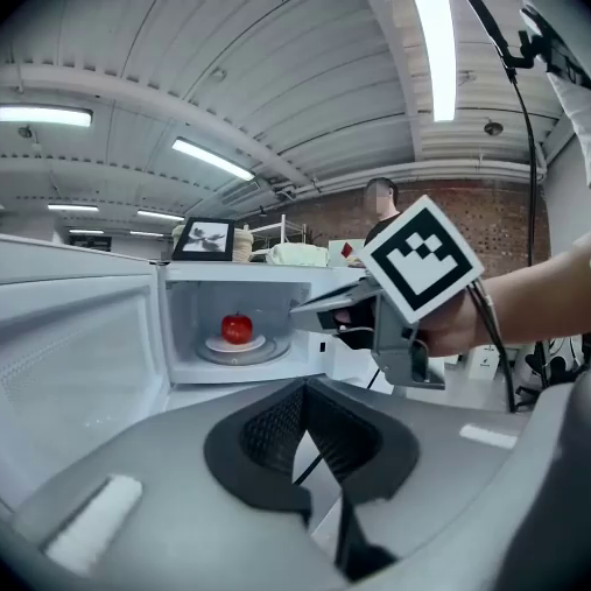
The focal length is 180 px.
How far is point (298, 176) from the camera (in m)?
2.644
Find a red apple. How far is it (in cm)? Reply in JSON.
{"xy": [236, 326], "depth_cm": 41.3}
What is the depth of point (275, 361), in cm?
37.9
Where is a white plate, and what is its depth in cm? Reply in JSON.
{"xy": [215, 343], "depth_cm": 40.0}
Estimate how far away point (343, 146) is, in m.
1.972
